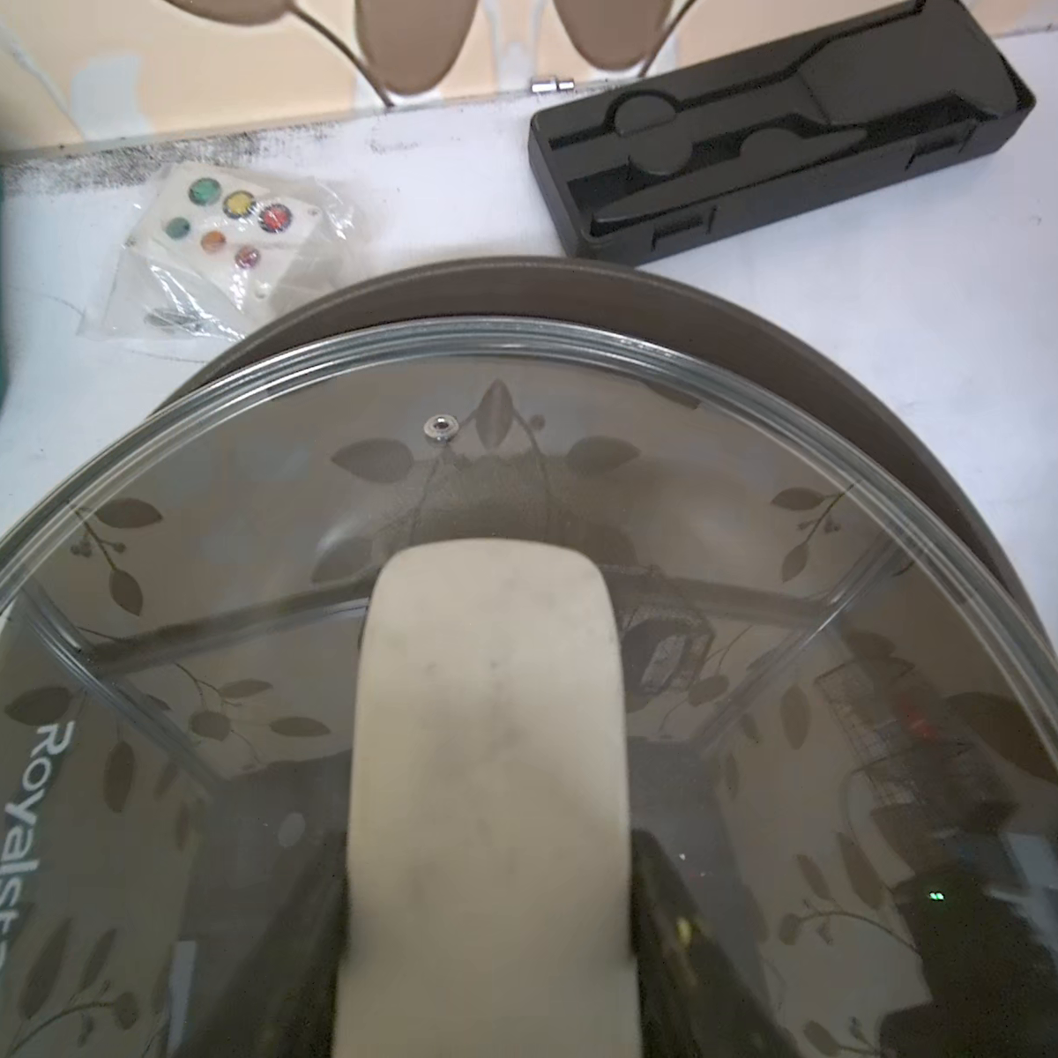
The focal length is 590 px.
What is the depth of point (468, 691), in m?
0.089
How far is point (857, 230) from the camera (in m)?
0.316
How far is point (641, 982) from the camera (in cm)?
7.7
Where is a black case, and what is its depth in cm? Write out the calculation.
Pixel: (724, 145)
Edges: (545, 200), (1005, 61)
Apparent size = √((1005 - 545)² + (200 - 61)²) = 481 px
Physical size ≈ 25.5 cm
Distance = focal length × physical size / apparent size = 590 × 25.5 / 481 = 31.3 cm
